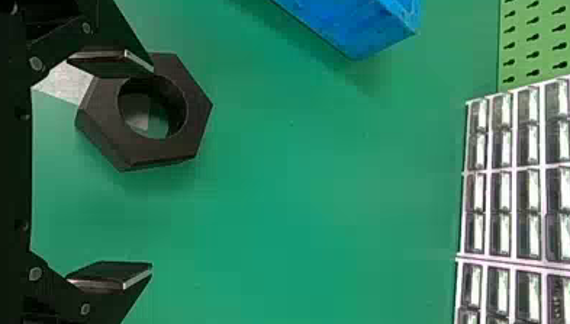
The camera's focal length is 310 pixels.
**For this photo, is point <434, 208> or point <73, 217> closer to the camera?**
point <73, 217>

**Let me check the distance from point <488, 98> to the nut seen at <102, 130>. I need it in cm. Just the number.**
68.3

**Out of the nut seen at <102, 130> and point <488, 98>, which one is the farther away?**
point <488, 98>

**is point <432, 285> more distant from the lens than point <205, 154>**
yes

**Please report the distance between the lens and point <373, 154>. I need it in cm. Just the number.**
46.3

**Based on this photo, what's the distance between point <432, 285> and point <205, 154>? I need it in cm. Just the number.**
44.6

**I need the actual distance from point <434, 208> to point <373, 154>, not the on-screen one. I need it in cm. Just the number.**
18.4

**From the camera, how far is point <566, 34>? I need it in cm. Just the number.**
68.9

